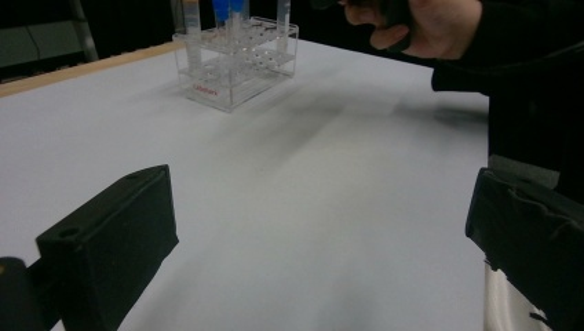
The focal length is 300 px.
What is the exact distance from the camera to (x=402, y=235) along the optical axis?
0.219m

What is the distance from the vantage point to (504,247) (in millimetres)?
75

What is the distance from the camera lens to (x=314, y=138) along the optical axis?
320 mm

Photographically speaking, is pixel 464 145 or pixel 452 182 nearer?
pixel 452 182

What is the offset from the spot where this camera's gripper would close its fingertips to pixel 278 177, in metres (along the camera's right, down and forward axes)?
(-0.021, 0.002, 0.149)

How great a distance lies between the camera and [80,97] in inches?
13.99

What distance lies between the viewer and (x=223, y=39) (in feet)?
1.134

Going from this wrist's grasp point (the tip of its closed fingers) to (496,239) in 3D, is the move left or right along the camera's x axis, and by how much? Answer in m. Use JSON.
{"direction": "right", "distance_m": 0.044}

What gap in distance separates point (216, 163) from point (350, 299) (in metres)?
0.162

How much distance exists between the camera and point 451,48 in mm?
322

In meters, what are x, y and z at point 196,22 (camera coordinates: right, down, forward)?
(-0.106, -0.158, 0.329)

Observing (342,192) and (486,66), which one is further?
(486,66)

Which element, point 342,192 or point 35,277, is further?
point 342,192

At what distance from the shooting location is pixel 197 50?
1.104 ft

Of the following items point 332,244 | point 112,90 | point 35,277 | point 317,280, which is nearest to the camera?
point 35,277

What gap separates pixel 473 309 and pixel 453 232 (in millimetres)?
62

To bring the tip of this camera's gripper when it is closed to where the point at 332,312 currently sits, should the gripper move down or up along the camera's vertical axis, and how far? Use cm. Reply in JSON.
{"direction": "down", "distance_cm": 7.5}

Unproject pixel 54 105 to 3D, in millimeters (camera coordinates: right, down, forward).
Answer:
(-268, -68, 334)

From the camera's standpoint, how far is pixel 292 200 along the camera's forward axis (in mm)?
240

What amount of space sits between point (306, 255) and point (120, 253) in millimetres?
147

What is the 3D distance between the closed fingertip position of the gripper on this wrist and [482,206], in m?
0.054

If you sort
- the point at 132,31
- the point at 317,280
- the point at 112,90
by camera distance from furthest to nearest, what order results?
1. the point at 132,31
2. the point at 112,90
3. the point at 317,280

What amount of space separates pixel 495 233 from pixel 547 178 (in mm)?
1531

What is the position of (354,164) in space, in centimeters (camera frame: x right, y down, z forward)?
(6.0, -0.1, 28.6)

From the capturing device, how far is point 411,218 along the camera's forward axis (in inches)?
9.19

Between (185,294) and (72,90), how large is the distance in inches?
13.12

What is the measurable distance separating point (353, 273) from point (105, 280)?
0.158m
